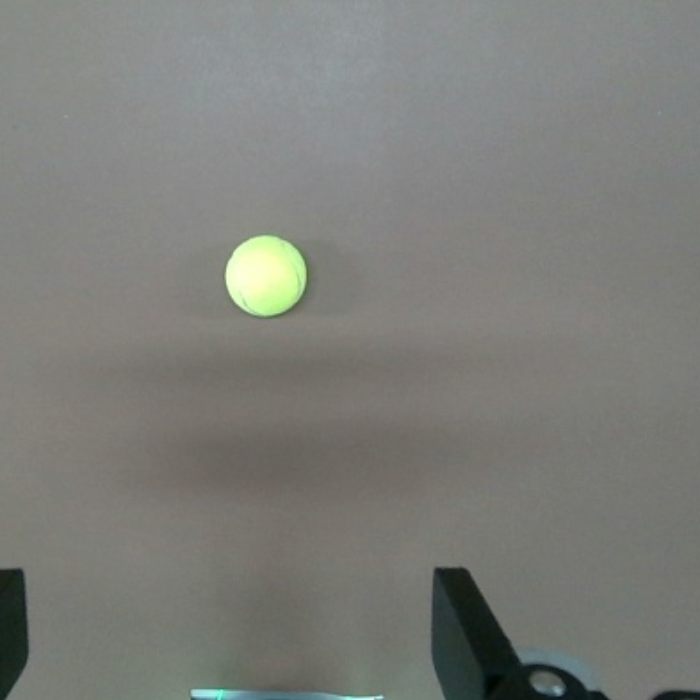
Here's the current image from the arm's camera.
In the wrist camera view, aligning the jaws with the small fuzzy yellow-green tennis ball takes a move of 0.0 in right and 2.5 in up.
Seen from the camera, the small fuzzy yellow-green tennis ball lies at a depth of 21.8 in.
